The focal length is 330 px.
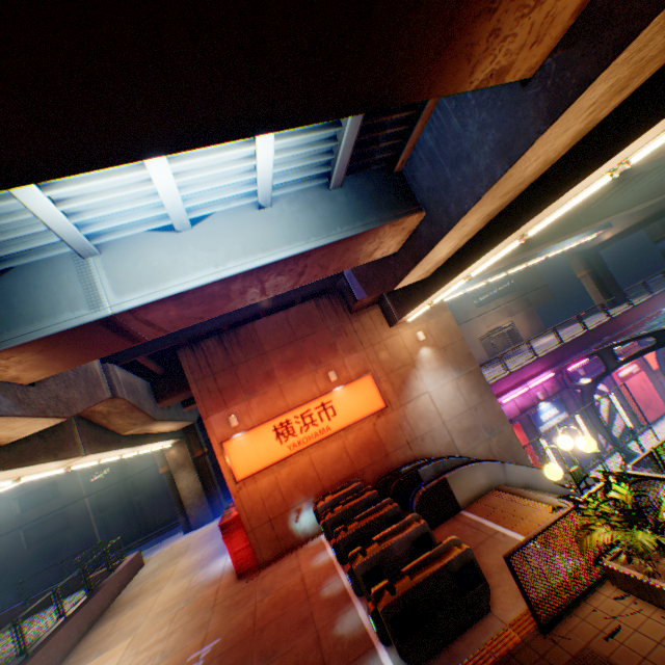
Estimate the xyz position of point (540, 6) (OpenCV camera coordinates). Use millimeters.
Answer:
(2432, -3802, 3881)

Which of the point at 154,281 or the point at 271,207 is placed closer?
the point at 154,281

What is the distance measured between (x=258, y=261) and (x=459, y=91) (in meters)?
4.50

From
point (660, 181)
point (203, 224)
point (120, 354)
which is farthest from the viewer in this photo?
point (660, 181)

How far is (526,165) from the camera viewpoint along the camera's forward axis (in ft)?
19.5

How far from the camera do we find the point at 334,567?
9.79 meters

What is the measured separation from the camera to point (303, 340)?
577 inches

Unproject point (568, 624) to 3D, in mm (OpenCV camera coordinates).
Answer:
(3580, 4429, 5035)

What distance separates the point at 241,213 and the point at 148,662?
12532mm

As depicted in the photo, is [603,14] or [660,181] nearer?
[603,14]

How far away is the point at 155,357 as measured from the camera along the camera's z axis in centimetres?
1488

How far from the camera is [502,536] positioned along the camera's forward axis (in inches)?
303

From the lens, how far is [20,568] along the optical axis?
2966 cm

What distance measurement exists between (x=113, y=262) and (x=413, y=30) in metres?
6.14

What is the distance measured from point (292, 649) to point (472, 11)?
36.8ft

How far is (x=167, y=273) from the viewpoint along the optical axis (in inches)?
259

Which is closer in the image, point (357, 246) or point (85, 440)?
point (357, 246)

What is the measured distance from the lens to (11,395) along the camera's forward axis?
662cm

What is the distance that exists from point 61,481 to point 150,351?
2951cm

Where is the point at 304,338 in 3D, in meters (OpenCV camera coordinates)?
(-1.22, 0.25, 14.69)

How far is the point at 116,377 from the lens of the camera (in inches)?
488

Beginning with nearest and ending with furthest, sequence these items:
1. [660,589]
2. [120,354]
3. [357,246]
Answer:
[660,589], [357,246], [120,354]

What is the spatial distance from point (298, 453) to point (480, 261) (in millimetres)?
9707
